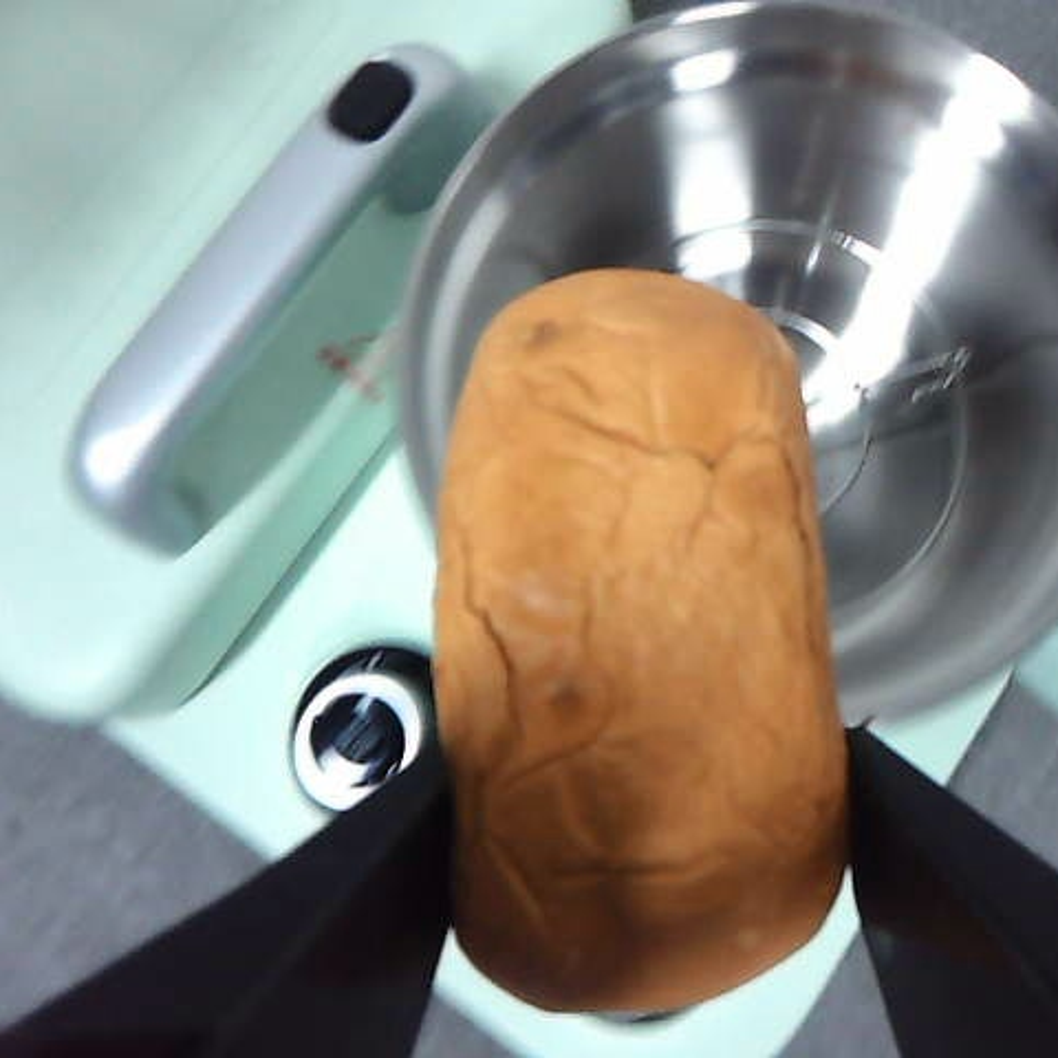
Prompt: Would the potato at (638, 640) make it through a 0.07 m-wide passage? Return a boolean.
Response: True

Prompt: Checking: how far is the potato at (638, 640) from my camera right now? Measure in metres. No need to be exact.
Response: Approximately 0.10 m

Prompt: From the image, estimate how long the potato at (638, 640) really is. Measure in metres. No need to be exact.
Response: Approximately 0.08 m

Prompt: How far from the camera would you say the open steel pot at (986, 331) is? Measure in metres. No need to be exact.
Response: Approximately 0.24 m

